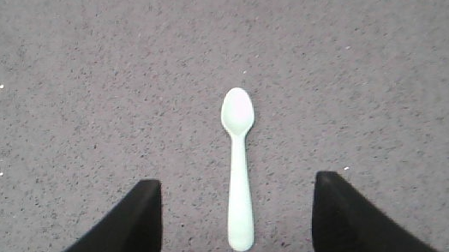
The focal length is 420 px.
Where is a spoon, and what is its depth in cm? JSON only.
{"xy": [239, 166], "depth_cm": 38.3}
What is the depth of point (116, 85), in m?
0.45
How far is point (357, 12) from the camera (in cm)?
49.8
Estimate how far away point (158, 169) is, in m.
0.39
